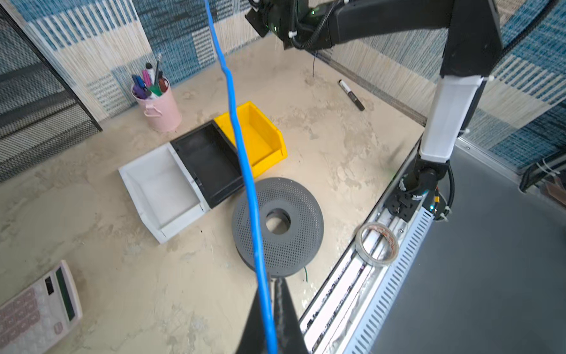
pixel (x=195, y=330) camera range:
42 cm
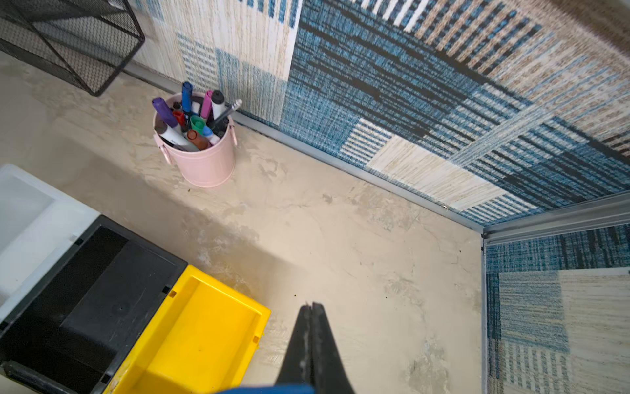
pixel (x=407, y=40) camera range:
27 cm
